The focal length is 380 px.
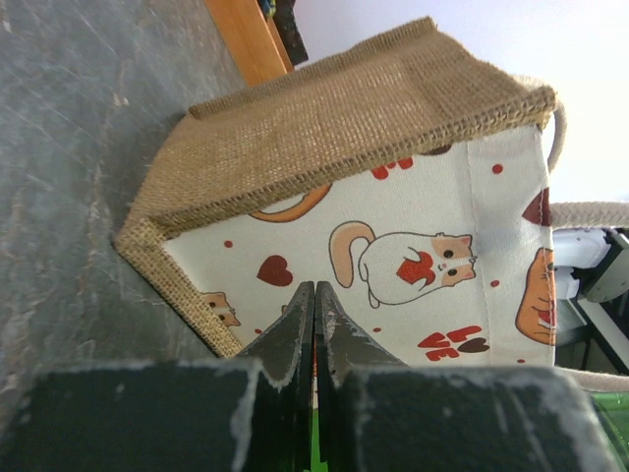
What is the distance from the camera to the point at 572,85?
68.9 centimetres

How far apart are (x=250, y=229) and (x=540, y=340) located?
5.34 inches

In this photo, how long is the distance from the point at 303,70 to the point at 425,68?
8.0 centimetres

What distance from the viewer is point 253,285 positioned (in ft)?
0.539

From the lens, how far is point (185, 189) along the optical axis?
0.528ft

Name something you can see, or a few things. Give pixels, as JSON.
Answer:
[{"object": "green bottle", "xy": [607, 431]}]

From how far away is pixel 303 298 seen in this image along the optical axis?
0.119 m

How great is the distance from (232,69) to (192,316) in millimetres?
316

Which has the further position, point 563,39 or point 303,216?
point 563,39

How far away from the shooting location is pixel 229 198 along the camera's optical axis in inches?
5.64

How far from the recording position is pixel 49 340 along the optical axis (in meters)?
0.102

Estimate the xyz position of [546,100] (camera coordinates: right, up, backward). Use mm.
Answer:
(70, 42, -118)

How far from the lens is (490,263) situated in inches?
5.92

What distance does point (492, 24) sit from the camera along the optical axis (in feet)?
2.080

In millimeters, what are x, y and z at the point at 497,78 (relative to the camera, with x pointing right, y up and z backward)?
(66, 58, -141)

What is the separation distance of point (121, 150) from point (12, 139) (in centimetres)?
5.2

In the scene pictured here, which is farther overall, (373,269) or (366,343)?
(373,269)

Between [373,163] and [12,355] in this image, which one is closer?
[12,355]
